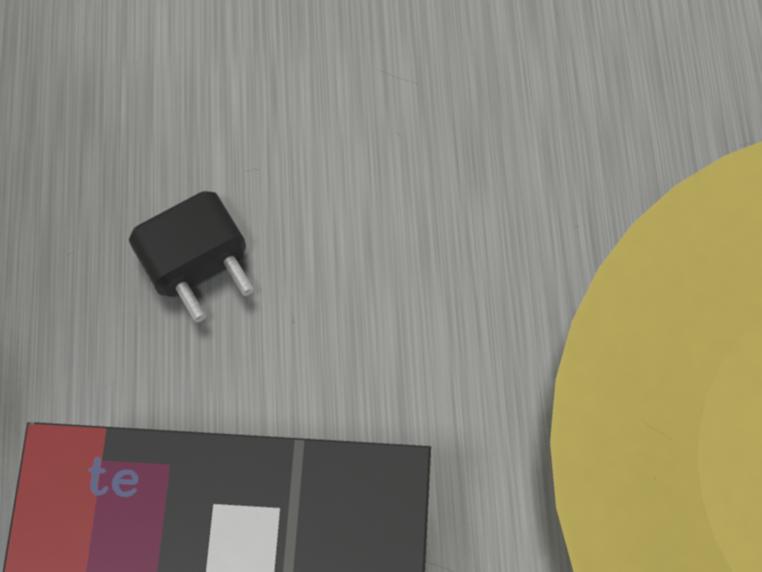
For the surface at (x=75, y=496) and the plug near (x=190, y=248), which is farther from the camera? Answer: The plug near (x=190, y=248).
Which one's nearer, the surface at (x=327, y=542) or the surface at (x=741, y=323)? Answer: The surface at (x=327, y=542).
Is the surface at (x=129, y=43) out past 100 cm from the camera? (yes/no) Answer: No.
Estimate the distance that separates the surface at (x=315, y=168) and the plug near (x=190, y=248). Roughly is fine. Answer: 6 cm.
Estimate the distance that separates the surface at (x=129, y=43) and the surface at (x=659, y=14). Roughly is fine. Answer: 20 cm.
